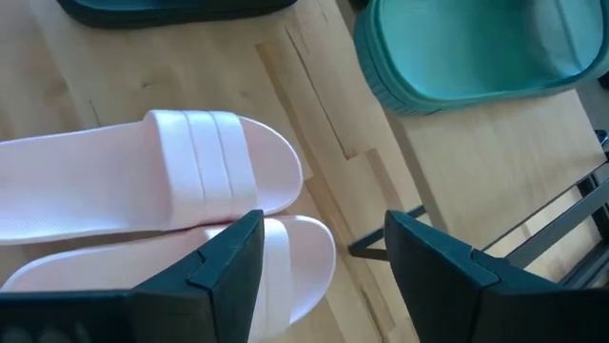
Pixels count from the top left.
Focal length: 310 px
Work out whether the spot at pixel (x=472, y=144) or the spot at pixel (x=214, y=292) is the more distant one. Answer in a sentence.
Checking the spot at pixel (x=472, y=144) against the spot at pixel (x=214, y=292), the farther from the camera turns out to be the spot at pixel (x=472, y=144).
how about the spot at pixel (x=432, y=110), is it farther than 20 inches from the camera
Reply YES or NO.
NO
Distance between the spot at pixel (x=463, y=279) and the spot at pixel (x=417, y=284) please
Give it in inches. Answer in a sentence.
The distance of the spot at pixel (x=463, y=279) from the spot at pixel (x=417, y=284) is about 0.9 inches.
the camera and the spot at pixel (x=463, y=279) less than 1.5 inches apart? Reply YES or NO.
NO
